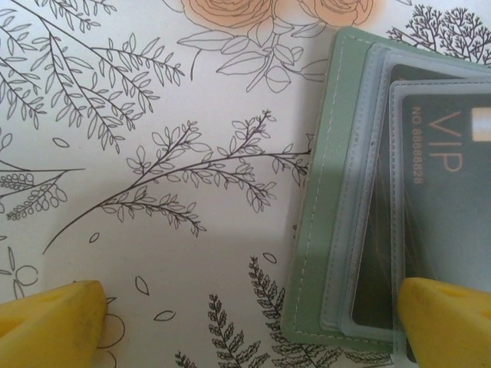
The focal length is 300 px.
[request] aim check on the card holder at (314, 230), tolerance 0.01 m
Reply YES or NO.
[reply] NO
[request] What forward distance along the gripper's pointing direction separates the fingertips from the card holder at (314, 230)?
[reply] About 11 mm
